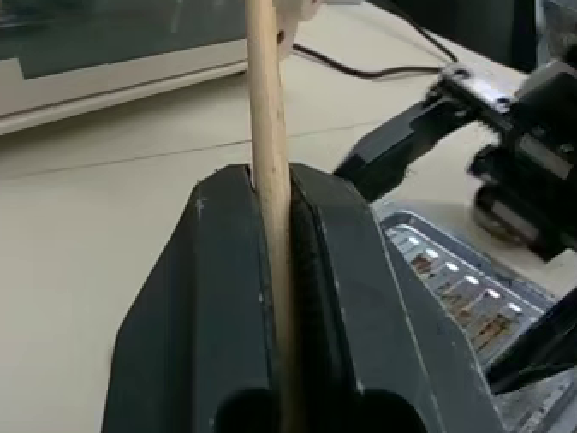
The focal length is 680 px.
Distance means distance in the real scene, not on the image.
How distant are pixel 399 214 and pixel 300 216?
13.14 inches

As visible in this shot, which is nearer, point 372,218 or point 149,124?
point 372,218

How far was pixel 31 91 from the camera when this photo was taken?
0.343 m

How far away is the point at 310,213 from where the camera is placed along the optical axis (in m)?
0.078

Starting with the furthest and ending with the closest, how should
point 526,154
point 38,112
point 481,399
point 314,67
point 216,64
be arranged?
point 314,67 → point 216,64 → point 38,112 → point 526,154 → point 481,399

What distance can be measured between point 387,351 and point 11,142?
0.367 metres

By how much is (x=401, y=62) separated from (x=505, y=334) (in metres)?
0.454

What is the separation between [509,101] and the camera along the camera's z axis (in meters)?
0.266

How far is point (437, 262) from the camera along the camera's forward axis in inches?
15.33

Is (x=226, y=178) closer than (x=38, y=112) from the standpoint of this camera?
Yes

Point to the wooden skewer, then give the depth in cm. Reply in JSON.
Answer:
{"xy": [262, 59], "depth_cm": 10.4}

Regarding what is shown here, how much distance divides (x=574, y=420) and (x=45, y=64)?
303 millimetres

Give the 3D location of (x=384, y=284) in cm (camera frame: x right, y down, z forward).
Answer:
(0.9, 0.7, 7.0)

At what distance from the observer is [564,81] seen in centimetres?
23.6

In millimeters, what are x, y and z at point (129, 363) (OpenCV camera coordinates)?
(-15, 14, 64)

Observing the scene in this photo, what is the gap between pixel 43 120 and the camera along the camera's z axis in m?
0.359

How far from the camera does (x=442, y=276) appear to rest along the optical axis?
1.239 feet

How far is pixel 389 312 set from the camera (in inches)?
2.64
